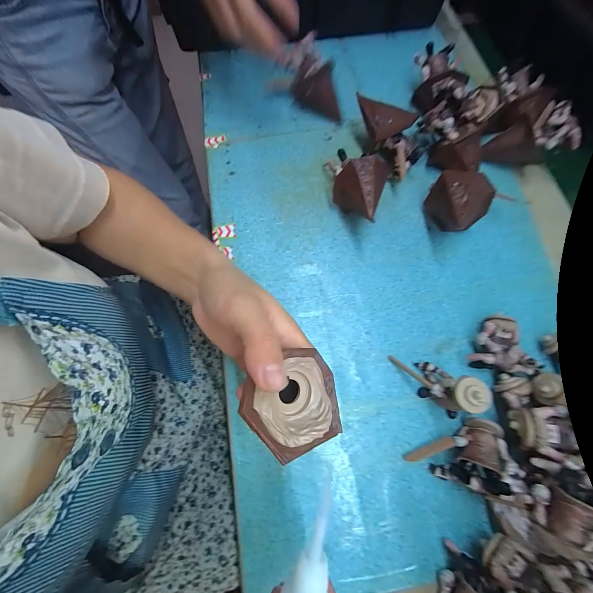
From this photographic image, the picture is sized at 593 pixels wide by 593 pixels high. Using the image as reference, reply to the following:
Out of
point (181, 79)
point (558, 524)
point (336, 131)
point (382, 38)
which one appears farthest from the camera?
point (181, 79)

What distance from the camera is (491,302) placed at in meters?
0.30

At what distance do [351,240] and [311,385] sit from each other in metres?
0.19

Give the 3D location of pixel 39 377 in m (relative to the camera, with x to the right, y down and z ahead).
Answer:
(-0.163, 0.051, 0.174)

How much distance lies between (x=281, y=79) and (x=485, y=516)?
0.54 meters

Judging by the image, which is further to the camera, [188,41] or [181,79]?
[181,79]

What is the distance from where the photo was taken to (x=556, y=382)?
0.23 metres

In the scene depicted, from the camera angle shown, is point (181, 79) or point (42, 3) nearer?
point (42, 3)

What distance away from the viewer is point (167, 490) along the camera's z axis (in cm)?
34.0

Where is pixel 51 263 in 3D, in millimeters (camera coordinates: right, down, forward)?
(-178, -24, 199)

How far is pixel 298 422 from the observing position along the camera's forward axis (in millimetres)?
170

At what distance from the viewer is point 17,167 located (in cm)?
18.6

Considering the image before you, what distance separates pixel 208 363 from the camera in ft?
1.37

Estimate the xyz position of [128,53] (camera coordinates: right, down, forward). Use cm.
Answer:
(-30.8, -44.5, 50.3)

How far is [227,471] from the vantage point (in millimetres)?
391

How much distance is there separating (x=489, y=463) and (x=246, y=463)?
20.0cm

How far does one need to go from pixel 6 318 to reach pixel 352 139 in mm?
397

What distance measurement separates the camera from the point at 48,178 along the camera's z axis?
0.20m

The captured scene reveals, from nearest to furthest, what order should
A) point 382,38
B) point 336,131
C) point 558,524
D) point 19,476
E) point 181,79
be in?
point 19,476 → point 558,524 → point 336,131 → point 382,38 → point 181,79

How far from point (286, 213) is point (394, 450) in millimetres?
272

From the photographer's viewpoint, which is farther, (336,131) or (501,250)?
(336,131)

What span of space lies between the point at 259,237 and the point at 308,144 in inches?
6.17

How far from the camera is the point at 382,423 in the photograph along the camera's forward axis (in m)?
0.26
